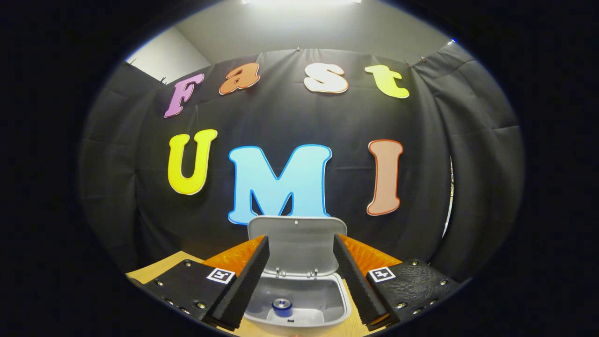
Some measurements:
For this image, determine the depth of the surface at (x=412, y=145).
approx. 0.462 m
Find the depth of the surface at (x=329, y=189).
approx. 0.456 m
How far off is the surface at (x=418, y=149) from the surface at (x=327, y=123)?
approx. 0.389 m
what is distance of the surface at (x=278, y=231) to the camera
approx. 0.252 m
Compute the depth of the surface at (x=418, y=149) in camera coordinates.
approx. 0.460 m
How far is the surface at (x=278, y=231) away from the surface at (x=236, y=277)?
approx. 0.196 m
